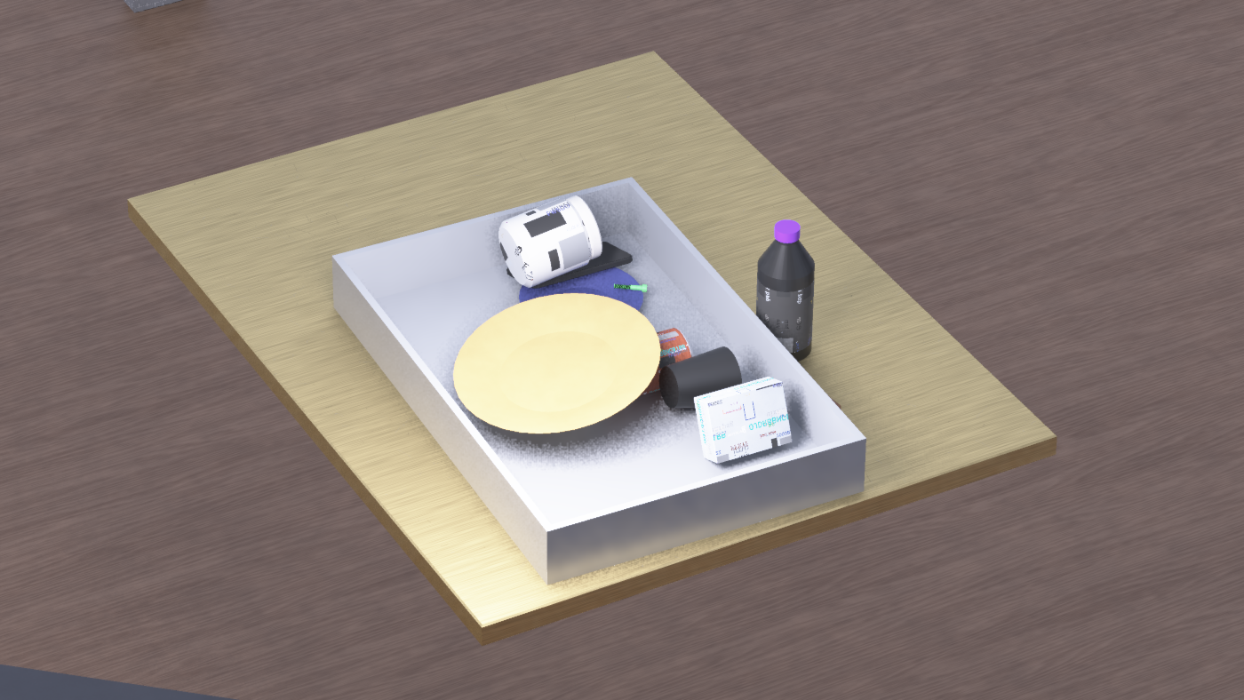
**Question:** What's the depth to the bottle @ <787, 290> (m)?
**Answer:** ~5.37 m.

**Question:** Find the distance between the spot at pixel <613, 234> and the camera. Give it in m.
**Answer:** ~5.65 m.

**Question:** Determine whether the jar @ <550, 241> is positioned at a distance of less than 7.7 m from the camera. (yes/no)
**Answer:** Yes.

